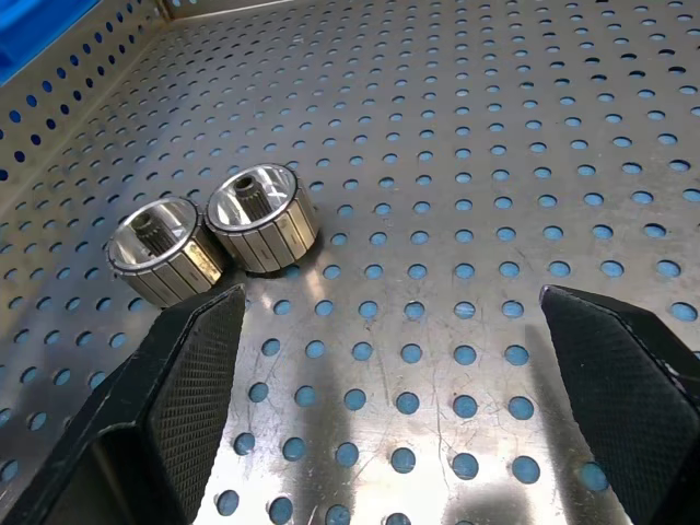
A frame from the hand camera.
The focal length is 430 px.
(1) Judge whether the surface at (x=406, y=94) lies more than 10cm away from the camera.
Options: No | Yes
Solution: Yes
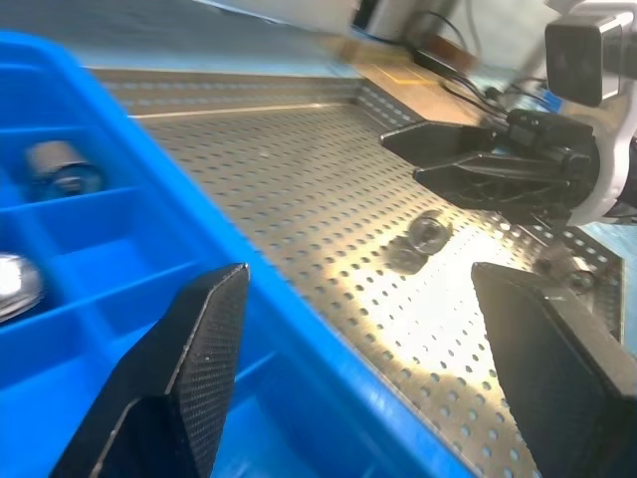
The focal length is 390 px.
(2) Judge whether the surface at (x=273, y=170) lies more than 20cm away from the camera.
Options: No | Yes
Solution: Yes
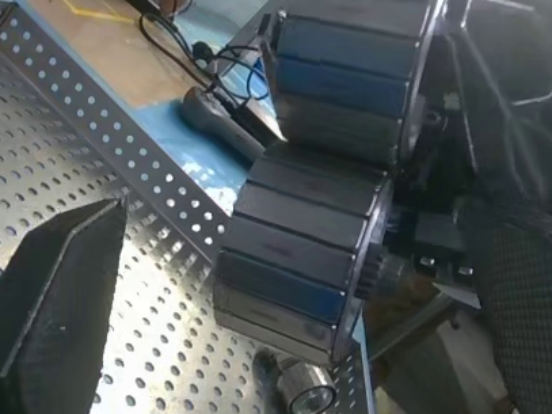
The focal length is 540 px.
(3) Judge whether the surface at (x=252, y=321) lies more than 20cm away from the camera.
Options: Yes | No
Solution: No
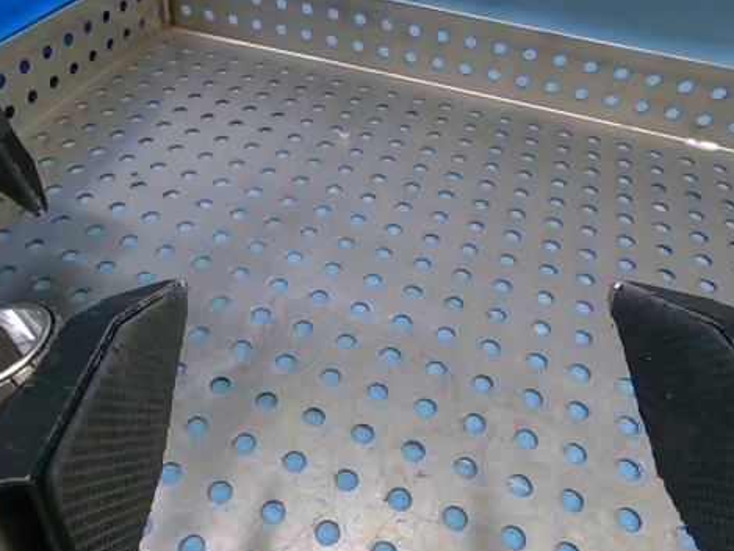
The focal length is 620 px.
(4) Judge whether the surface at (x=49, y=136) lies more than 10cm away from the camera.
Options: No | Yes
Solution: Yes
